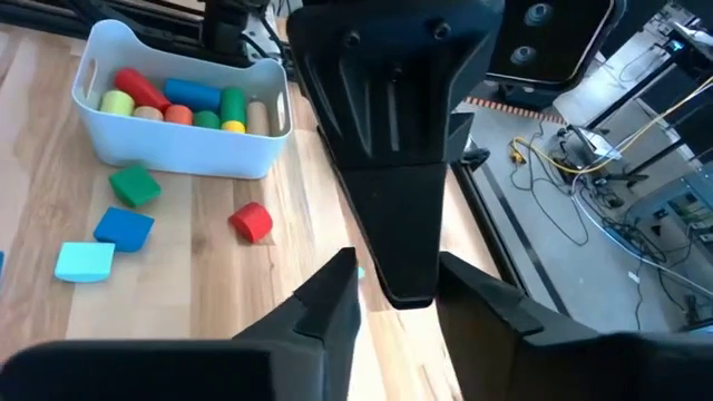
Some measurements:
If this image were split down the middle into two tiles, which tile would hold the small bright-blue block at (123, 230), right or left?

Left.

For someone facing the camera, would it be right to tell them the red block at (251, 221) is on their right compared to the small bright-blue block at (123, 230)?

No.

